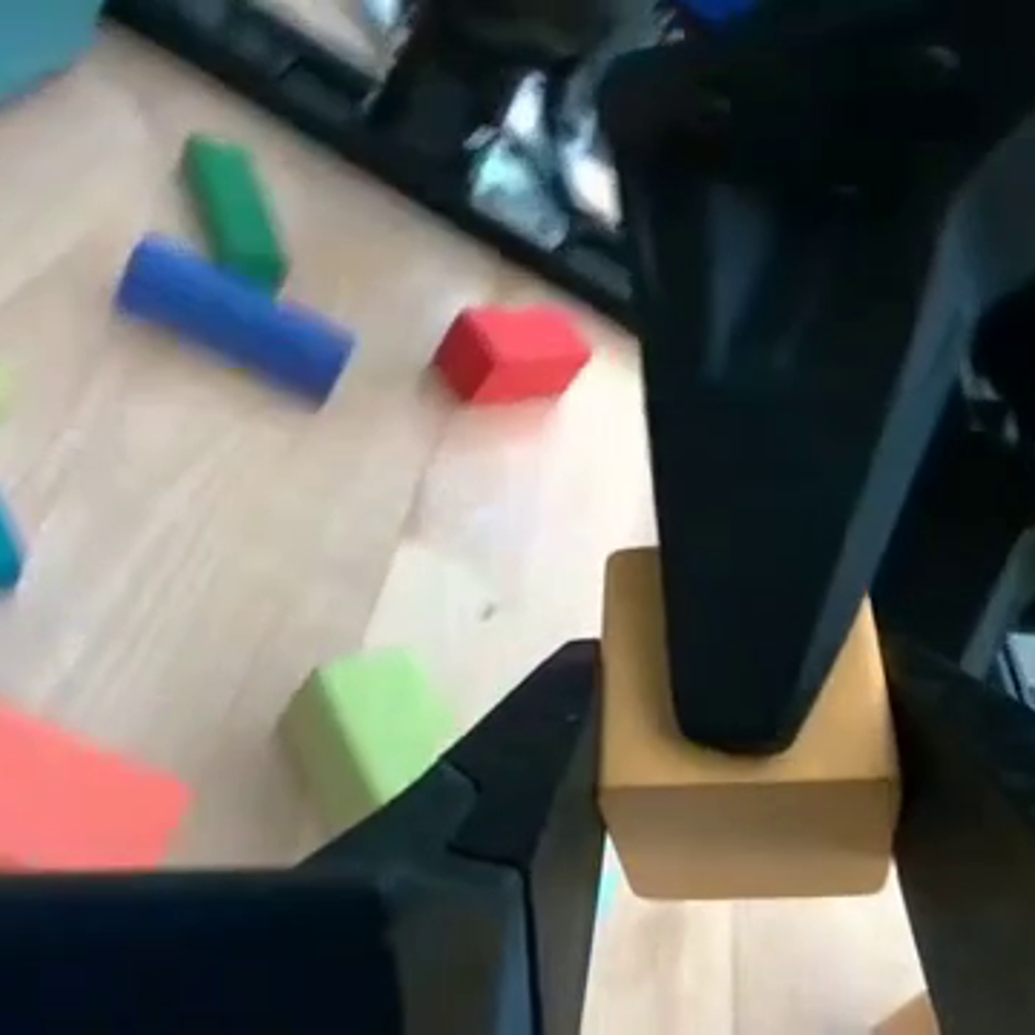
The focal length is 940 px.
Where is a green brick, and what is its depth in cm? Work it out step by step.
Location: (366, 723)
Edge pixels: (299, 770), (429, 689)
Apparent size = √((429 − 299)² + (770 − 689)²) = 153 px
Real size ≈ 4.1 cm
Distance from the camera = focal length × real size ÷ apparent size = 940 × 4.1 ÷ 153 = 25.2 cm
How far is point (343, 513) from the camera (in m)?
0.308
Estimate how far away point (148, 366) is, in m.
0.296
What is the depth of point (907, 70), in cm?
9.9
